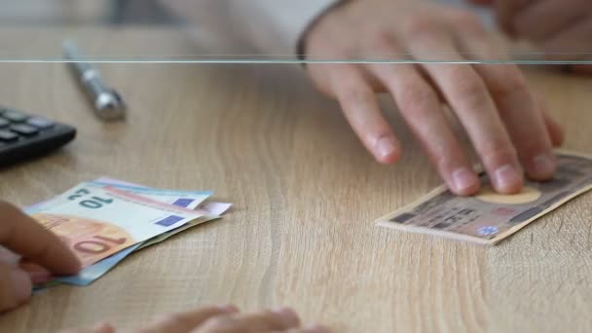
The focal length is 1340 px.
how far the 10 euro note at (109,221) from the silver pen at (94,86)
10.7 inches
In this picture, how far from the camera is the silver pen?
41.0 inches
